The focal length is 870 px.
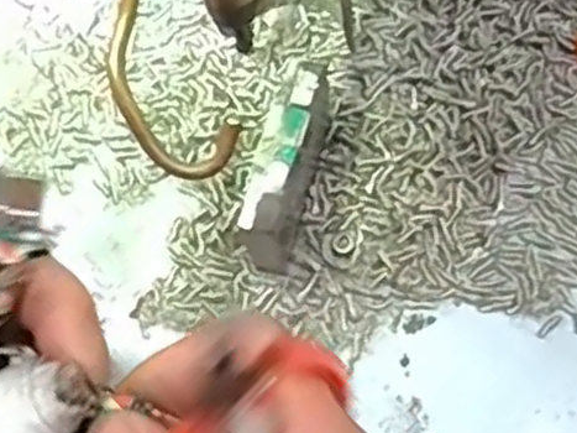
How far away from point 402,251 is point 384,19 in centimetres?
7.6

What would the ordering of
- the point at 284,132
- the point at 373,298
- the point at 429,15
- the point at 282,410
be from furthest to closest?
the point at 429,15 > the point at 373,298 > the point at 284,132 > the point at 282,410

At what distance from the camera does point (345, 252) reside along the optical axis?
0.25 meters

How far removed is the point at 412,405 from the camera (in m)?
0.24

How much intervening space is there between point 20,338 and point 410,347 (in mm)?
108

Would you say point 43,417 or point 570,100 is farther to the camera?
point 570,100

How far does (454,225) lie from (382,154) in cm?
3.0

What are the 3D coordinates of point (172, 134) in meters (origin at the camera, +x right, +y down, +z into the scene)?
(-0.036, -0.026, 0.273)

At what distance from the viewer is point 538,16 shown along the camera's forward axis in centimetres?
27.5

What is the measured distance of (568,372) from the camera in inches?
9.46

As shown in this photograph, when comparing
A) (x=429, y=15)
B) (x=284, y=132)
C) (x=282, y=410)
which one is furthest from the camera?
(x=429, y=15)

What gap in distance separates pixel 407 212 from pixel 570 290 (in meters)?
0.05

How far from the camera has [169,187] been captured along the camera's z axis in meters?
0.27

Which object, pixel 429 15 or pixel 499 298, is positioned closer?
pixel 499 298

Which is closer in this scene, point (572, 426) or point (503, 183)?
point (572, 426)

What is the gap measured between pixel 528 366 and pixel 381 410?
4.3cm

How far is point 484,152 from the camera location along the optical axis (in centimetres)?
26.1

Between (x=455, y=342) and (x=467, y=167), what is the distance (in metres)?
0.05

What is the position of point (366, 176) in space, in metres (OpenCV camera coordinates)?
(0.023, -0.012, 0.255)

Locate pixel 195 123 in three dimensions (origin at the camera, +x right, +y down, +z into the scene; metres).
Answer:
(-0.029, -0.029, 0.272)

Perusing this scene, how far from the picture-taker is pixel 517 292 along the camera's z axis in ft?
0.82

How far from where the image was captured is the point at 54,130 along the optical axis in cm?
27.7

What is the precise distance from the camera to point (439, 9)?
0.28 metres
